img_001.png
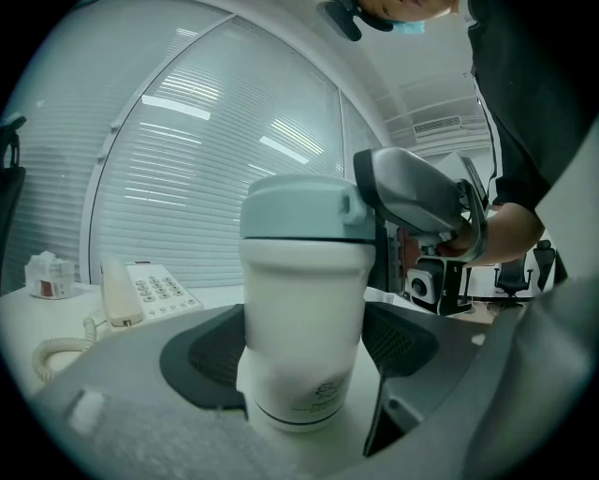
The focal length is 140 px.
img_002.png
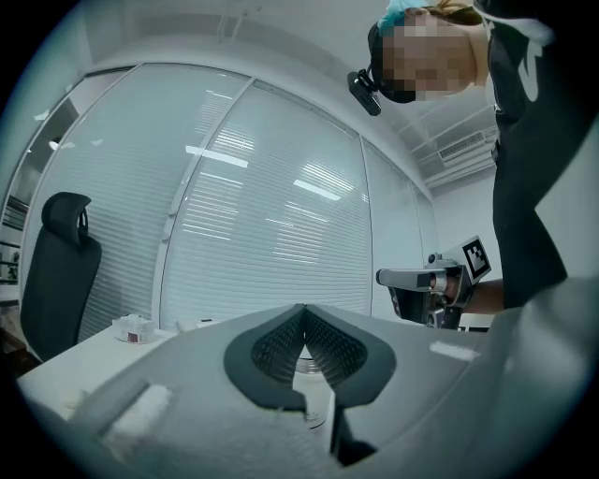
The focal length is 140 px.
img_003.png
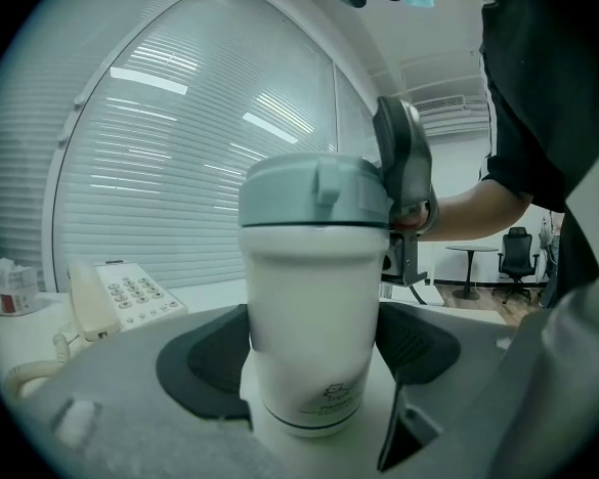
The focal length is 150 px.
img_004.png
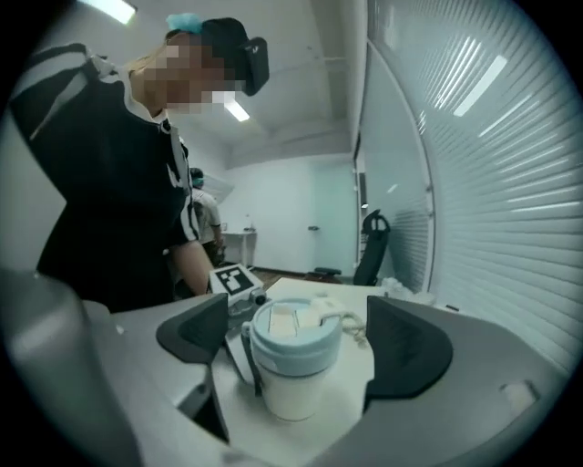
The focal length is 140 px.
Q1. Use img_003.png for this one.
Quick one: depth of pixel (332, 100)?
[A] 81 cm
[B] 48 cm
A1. [A] 81 cm

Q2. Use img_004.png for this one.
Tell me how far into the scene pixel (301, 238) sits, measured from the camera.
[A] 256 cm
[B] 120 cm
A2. [A] 256 cm

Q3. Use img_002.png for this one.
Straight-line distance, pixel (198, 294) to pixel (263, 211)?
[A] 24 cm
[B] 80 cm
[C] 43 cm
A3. [C] 43 cm

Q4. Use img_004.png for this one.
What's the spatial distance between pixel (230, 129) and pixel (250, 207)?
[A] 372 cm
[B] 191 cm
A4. [B] 191 cm

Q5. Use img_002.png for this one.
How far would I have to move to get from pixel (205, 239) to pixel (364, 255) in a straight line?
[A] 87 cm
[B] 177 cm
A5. [A] 87 cm

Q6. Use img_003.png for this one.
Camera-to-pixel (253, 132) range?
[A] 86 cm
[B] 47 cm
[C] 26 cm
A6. [B] 47 cm

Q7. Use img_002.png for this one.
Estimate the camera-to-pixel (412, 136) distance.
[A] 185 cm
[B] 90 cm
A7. [A] 185 cm

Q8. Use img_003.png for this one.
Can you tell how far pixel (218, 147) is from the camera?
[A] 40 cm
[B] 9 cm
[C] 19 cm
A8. [A] 40 cm

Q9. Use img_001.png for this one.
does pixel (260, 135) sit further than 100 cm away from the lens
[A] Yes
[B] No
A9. [B] No

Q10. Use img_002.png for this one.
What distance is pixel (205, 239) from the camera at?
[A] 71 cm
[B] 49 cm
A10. [B] 49 cm

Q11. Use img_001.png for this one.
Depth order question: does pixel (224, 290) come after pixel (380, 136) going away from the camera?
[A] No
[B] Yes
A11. [A] No

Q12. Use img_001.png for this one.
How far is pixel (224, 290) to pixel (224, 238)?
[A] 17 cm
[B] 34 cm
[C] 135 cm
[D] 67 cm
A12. [A] 17 cm

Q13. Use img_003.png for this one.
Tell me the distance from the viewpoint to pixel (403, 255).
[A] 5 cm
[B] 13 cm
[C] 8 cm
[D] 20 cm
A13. [B] 13 cm

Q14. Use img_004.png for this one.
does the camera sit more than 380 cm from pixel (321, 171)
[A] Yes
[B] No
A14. [B] No

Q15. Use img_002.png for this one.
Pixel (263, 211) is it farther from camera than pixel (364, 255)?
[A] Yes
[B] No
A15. [B] No

